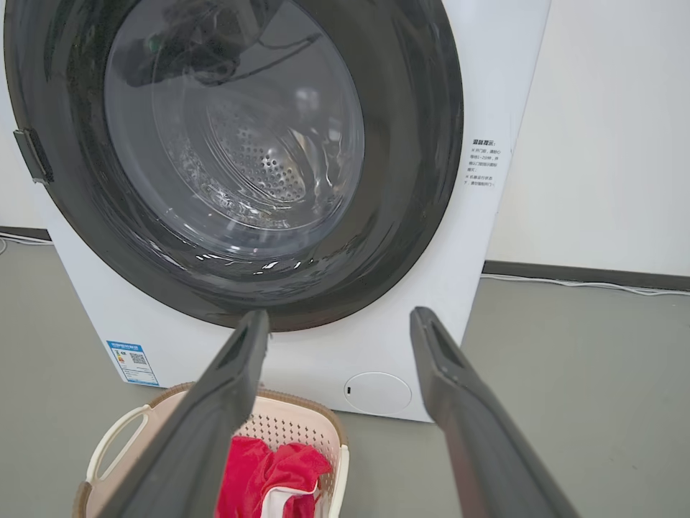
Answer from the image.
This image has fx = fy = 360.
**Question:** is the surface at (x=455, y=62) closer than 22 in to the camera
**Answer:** Yes.

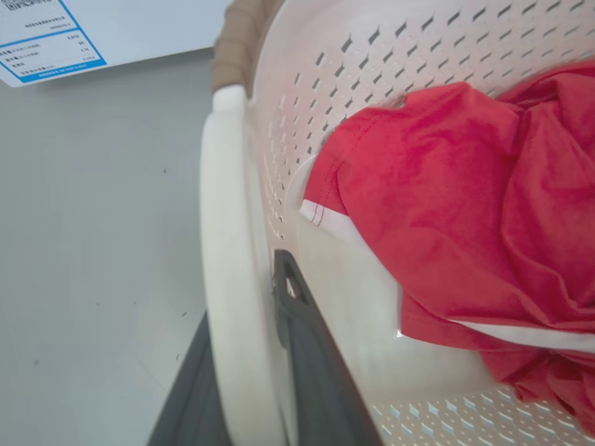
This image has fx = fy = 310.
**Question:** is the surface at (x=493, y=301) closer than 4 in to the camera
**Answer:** No.

